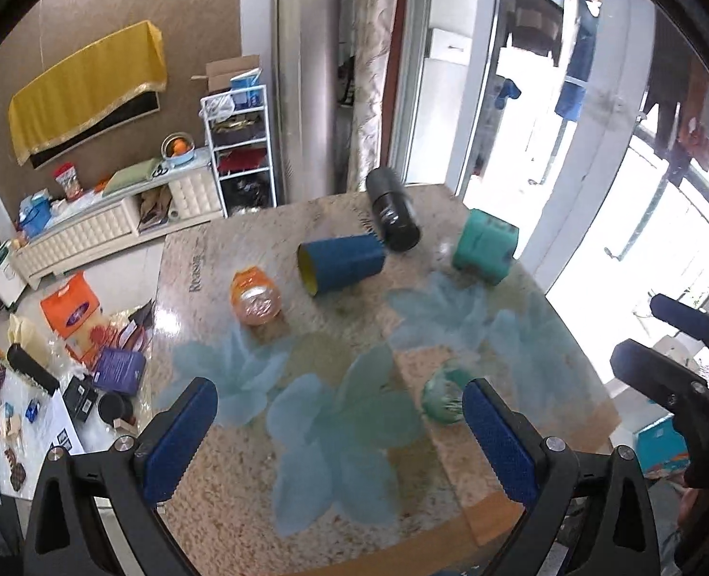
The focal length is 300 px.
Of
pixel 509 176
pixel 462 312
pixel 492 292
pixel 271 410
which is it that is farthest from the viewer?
pixel 509 176

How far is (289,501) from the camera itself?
243 millimetres

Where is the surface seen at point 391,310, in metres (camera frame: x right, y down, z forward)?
(0.053, 0.032, 0.417)

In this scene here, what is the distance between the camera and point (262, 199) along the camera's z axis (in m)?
1.693

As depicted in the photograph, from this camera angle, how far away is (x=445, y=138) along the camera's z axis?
165.5 centimetres

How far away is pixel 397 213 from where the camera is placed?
464 mm

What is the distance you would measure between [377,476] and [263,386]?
172 millimetres

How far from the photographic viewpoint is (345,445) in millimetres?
291

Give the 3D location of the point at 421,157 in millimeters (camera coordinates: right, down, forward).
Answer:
(428, -831, 1713)

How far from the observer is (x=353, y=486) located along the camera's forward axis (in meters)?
0.260

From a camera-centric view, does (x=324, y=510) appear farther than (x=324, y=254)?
No

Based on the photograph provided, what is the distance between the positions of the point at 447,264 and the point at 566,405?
30.8cm

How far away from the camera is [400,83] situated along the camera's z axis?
51.11 inches

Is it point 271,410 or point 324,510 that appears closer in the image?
point 324,510

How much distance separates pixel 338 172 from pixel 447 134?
75.6 centimetres

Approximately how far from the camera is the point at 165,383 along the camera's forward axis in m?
0.314

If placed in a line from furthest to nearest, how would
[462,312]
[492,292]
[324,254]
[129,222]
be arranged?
[129,222], [492,292], [462,312], [324,254]

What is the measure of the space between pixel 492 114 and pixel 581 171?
114.1cm

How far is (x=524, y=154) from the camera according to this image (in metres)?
2.119

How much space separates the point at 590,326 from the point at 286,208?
1068 mm

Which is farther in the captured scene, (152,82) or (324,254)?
(152,82)

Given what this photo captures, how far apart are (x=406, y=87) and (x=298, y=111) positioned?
0.601 meters

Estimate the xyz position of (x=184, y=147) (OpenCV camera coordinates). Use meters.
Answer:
(-0.961, -0.817, 1.335)
